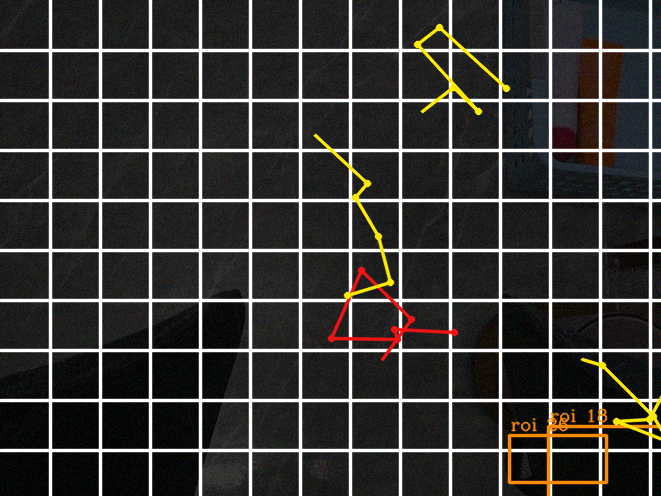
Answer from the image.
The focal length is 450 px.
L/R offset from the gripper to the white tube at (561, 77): Right 15.2 centimetres.
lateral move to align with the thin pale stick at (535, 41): Right 11.5 centimetres.
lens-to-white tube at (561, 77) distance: 37.9 centimetres.
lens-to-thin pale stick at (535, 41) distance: 33.2 centimetres.
